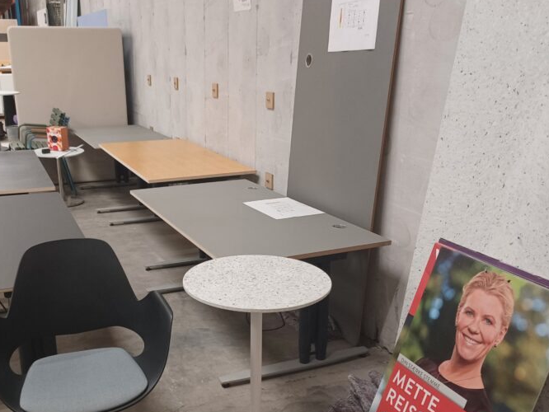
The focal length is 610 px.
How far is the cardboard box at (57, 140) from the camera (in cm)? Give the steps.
Edge pixels: (57, 126), (57, 151)
Real span ≈ 25.3 cm
Apparent span = 151 - 126 = 25 px
Distance = focal length × real span / apparent span = 610 × 25.3 / 25 = 617.3 cm
